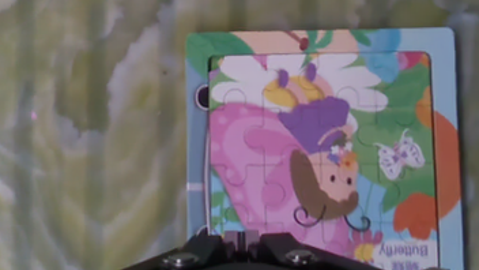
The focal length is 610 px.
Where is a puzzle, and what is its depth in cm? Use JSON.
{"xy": [323, 119], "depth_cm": 33.3}
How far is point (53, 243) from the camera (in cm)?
34.1
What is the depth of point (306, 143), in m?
0.333
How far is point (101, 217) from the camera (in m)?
0.340
